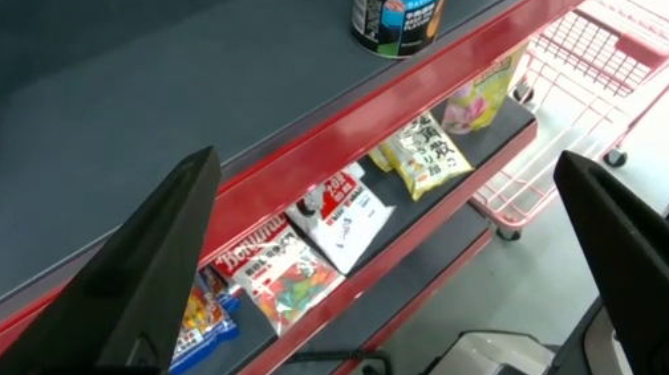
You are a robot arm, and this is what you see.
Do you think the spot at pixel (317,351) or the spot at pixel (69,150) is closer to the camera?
the spot at pixel (69,150)

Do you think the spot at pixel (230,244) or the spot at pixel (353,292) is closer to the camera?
the spot at pixel (230,244)

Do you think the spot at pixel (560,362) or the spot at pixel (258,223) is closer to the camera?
the spot at pixel (258,223)

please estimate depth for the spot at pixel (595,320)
35.4 cm

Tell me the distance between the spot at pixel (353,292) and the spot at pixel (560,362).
36.7 cm

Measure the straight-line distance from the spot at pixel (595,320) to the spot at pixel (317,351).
72.1 cm

